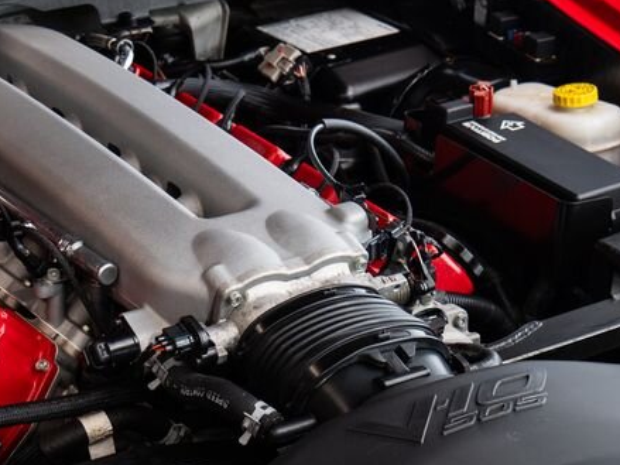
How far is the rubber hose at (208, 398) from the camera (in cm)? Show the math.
Endpoints: (157, 363), (268, 434)
Physical size ≈ 10.3 cm
Size in pixels = sqrt((268 - 157)^2 + (434 - 363)^2) = 132 px
Focal length ≈ 2090 px
Distance = focal length * physical size / size in pixels = 2090 * 10.3 / 132 = 163.1 cm
